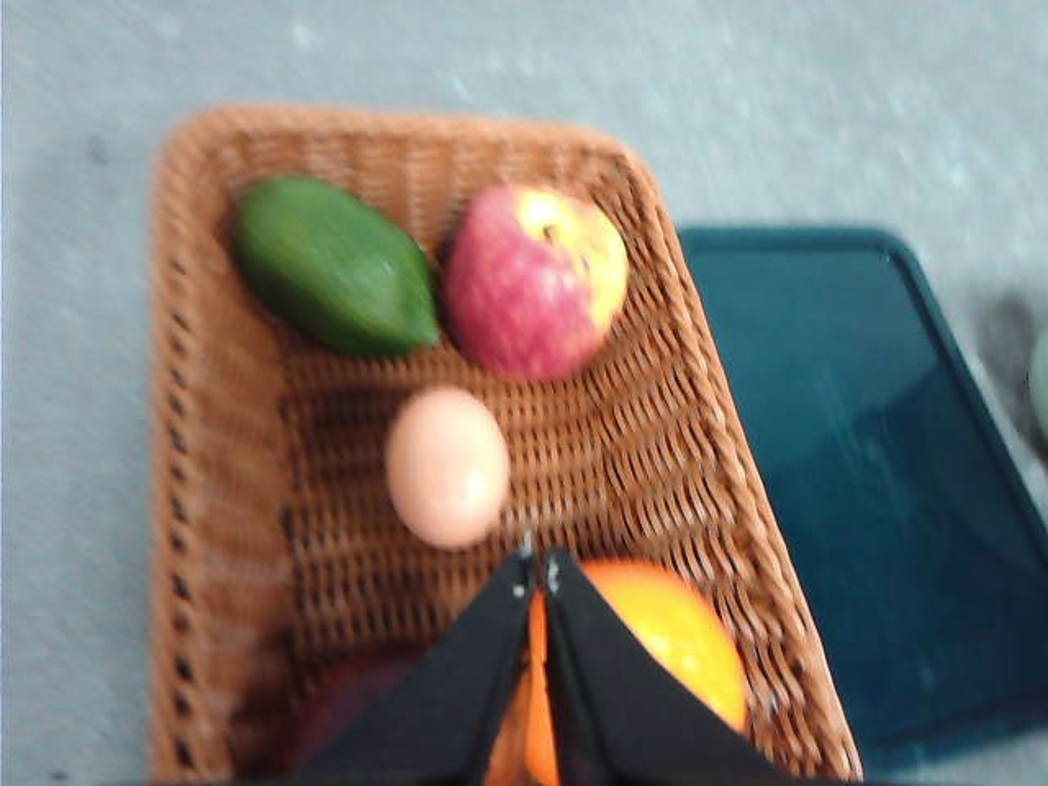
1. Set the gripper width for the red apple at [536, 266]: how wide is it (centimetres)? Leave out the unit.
6.7
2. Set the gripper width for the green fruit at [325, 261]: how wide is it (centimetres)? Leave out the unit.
5.3
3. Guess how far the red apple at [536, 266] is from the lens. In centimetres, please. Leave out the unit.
26.6
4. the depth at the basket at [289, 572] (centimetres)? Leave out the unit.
26.3
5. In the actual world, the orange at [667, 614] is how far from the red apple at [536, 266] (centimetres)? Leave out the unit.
12.6
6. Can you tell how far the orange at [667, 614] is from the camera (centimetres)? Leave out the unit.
23.2
